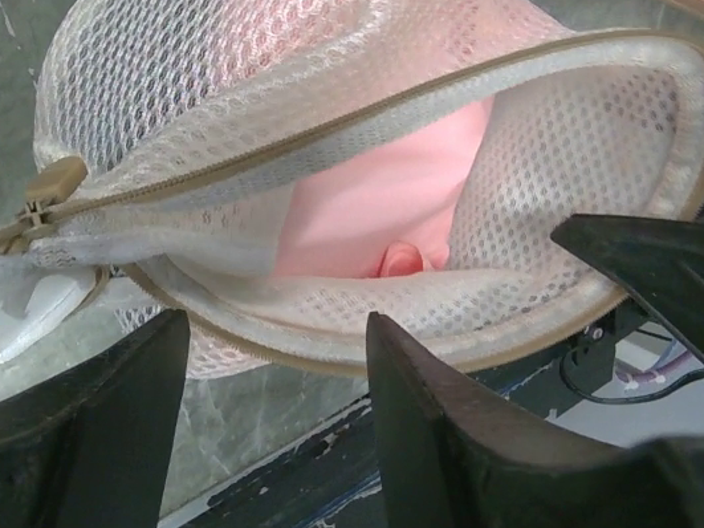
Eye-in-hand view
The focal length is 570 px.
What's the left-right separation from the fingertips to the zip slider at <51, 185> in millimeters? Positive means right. -48
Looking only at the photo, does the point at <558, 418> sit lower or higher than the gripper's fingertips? lower
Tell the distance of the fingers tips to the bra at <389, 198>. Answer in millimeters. 76
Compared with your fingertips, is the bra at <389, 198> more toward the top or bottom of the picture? top
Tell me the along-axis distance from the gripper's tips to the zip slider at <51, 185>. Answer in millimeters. 9
